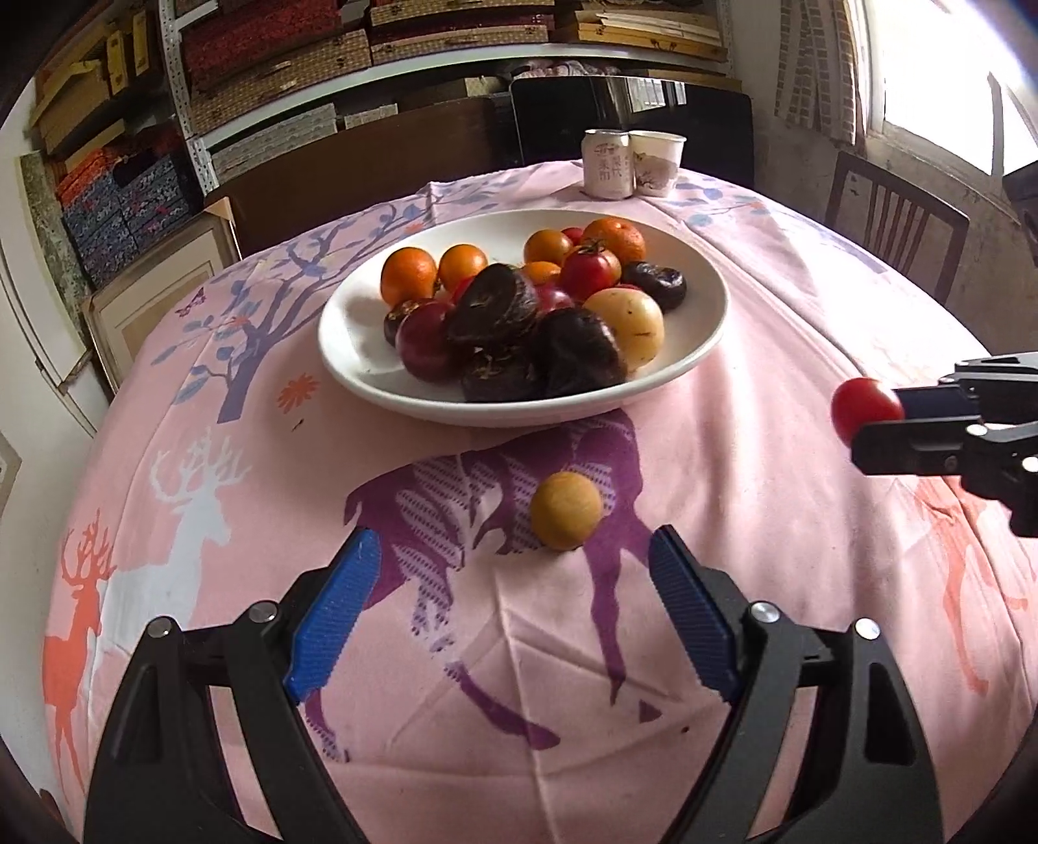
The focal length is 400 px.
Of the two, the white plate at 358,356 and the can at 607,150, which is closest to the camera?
The white plate
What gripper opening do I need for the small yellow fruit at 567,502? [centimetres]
2.6 cm
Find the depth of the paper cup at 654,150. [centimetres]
38.1 cm
